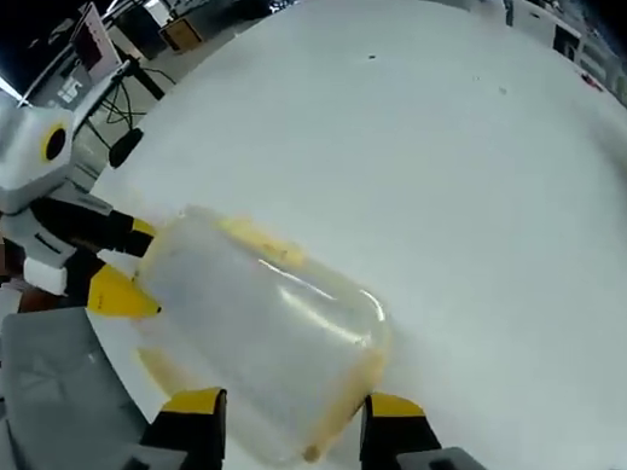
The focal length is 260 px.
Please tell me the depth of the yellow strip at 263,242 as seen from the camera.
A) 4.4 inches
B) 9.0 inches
B
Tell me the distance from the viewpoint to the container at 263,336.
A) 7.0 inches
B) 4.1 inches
A
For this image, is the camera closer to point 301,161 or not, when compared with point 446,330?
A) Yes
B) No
B
